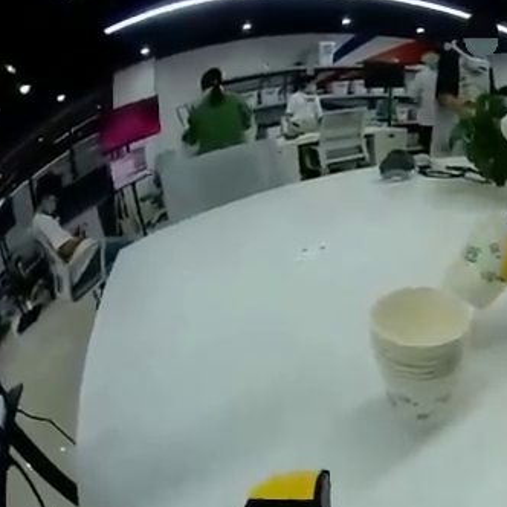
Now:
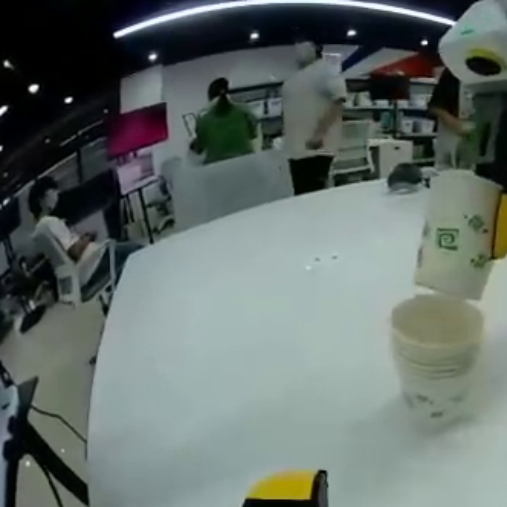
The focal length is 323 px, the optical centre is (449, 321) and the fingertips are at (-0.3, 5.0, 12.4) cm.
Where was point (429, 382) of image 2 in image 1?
[413, 383]
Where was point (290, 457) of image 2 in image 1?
[281, 452]
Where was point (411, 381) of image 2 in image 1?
[395, 382]
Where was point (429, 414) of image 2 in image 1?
[415, 416]
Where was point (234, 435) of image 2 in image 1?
[223, 431]
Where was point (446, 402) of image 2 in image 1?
[432, 403]
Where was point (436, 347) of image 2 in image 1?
[419, 346]
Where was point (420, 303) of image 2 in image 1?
[402, 296]
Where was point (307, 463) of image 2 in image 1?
[302, 460]
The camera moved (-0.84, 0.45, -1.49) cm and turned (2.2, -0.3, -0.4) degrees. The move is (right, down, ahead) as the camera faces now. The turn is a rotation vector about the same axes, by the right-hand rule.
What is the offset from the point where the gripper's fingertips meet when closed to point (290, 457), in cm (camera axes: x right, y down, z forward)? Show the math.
Same point in image 1: (281, 452)
Lens distortion: too large to triangulate
Depth ≈ 25.7 cm
Right of the camera ≈ -14.9 cm
Down from the camera ≈ 12.8 cm
From the fingertips = (right, down, depth) - fingertips = (-14.9, 12.8, 25.7) - (-0.3, 5.0, 12.4) = (-14.6, 7.8, 13.3) cm
Is that point where the fingertips would close? no
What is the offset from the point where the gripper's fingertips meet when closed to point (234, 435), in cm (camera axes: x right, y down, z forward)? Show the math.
Same point in image 1: (223, 431)
Lens distortion: too large to triangulate
Depth ≈ 26.2 cm
Right of the camera ≈ -22.1 cm
Down from the camera ≈ 11.8 cm
From the fingertips = (right, down, depth) - fingertips = (-22.1, 11.8, 26.2) - (-0.3, 5.0, 12.4) = (-21.8, 6.8, 13.8) cm
Is that point where the fingertips would close? no
